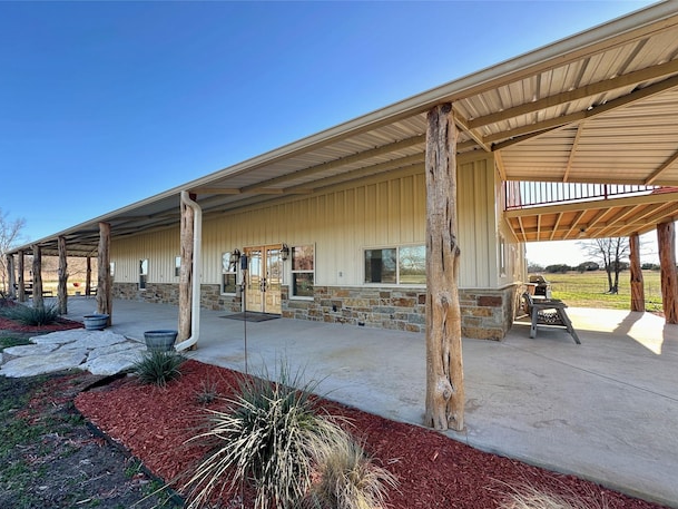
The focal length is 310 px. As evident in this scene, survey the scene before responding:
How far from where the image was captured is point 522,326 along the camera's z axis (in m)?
7.98

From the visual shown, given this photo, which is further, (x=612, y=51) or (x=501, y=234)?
(x=501, y=234)

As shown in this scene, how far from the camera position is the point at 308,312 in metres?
8.71

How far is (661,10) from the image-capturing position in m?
1.92

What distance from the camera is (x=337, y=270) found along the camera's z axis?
8.12 meters

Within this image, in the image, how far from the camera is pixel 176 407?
3.08m

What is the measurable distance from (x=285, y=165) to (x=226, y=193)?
161cm

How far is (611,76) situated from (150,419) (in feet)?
18.1

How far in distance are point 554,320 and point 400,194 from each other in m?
4.15

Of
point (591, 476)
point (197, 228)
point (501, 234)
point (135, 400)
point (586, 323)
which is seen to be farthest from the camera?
point (586, 323)

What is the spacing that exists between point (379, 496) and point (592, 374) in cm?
384

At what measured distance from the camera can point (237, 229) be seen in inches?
423

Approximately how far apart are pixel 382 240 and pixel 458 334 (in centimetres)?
480

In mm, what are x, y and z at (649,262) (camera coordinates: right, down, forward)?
(22398, 552, 23305)

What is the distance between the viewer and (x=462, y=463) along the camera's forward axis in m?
2.15

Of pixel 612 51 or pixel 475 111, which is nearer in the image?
pixel 612 51

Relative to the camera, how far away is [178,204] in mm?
8002

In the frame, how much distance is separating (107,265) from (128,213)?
1.48 meters

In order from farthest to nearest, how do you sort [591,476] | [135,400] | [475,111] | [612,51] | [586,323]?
[586,323] > [475,111] > [135,400] > [612,51] > [591,476]

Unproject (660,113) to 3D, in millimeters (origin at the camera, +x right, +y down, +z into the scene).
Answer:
(4111, -1812, 4132)

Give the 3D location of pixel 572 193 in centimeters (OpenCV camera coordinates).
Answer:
(579, -152, 796)

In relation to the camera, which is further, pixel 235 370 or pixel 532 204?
pixel 532 204

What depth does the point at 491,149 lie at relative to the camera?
5.88 meters
